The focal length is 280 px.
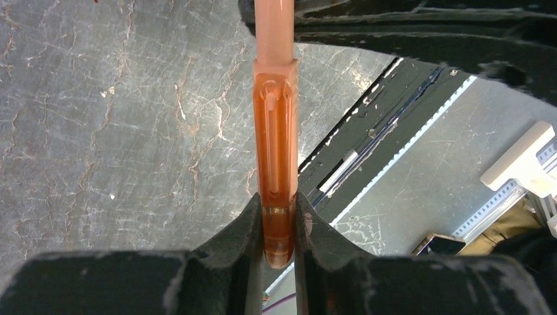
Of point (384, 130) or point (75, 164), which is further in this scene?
point (384, 130)

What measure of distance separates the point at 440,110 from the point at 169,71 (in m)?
0.344

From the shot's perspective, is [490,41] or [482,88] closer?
[490,41]

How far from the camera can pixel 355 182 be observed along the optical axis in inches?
15.78

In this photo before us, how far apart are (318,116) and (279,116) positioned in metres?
0.241

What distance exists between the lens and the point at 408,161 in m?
0.423

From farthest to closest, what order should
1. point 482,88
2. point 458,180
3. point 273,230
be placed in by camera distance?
point 458,180, point 482,88, point 273,230

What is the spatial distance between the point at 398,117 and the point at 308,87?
14.0 cm

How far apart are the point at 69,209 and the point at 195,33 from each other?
8.08 inches

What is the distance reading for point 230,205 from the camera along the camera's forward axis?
343mm

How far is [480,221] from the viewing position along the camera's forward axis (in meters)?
0.639

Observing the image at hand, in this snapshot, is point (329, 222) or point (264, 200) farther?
point (329, 222)

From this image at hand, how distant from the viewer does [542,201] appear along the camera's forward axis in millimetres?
658

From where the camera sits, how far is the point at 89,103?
22.7 cm

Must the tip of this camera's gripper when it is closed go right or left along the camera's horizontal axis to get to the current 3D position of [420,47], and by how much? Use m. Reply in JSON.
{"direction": "right", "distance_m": 0.038}

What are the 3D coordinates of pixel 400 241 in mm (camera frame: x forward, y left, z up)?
(547, -227, -160)

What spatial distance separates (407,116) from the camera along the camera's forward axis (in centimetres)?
36.7

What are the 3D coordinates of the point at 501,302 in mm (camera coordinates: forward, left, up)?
(31, -24, -16)

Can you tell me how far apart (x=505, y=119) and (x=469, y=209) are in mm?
216

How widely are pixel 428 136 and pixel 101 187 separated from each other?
1.352 ft

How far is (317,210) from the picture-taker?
40.1 centimetres

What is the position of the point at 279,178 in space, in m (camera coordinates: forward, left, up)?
(0.094, 0.001, -0.007)

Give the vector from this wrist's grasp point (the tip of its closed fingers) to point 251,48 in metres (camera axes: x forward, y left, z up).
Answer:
(0.103, 0.026, 0.116)

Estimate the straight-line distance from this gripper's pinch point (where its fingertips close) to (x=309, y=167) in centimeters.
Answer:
21.0

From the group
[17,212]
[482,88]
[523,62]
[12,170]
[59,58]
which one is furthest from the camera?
[482,88]

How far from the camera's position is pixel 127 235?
0.311m

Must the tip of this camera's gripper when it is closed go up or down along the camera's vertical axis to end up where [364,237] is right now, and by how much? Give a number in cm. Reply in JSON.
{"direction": "down", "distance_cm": 11.9}
